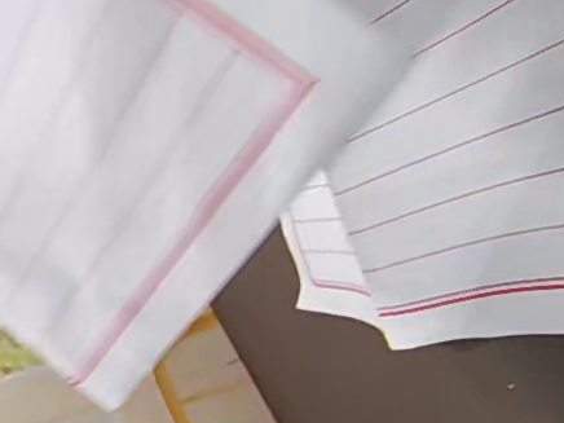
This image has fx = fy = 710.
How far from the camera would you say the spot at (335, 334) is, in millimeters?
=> 393 millimeters
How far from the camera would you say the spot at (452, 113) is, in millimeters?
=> 252 millimeters
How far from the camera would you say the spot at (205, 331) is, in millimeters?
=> 570 millimeters
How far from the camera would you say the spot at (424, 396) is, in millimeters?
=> 332 millimeters
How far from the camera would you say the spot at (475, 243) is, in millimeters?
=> 260 millimeters
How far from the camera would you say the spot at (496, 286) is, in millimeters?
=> 259 millimeters
